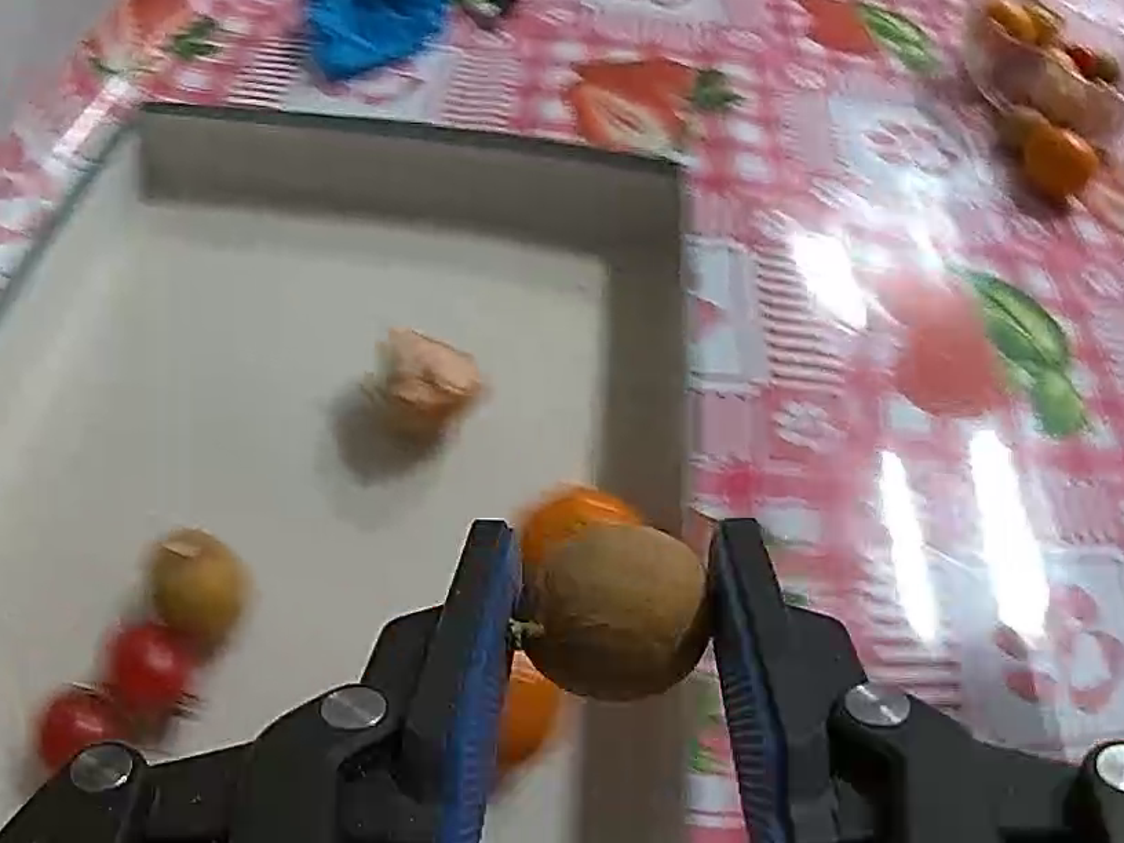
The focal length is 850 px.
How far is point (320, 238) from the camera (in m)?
0.284
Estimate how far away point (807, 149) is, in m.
0.362
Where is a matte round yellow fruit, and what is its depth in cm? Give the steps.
Position in the image: (619, 602)
Opposite edges: (525, 612), (707, 612)
Apparent size = 707 − 525 = 182 px
Actual size ≈ 2.3 cm
Distance from the camera = focal length × actual size / apparent size = 850 × 2.3 / 182 = 10.7 cm
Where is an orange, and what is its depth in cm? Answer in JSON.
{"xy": [528, 715], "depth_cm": 16.3}
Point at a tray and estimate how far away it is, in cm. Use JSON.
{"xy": [175, 360], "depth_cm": 24.2}
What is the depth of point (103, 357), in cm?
23.8
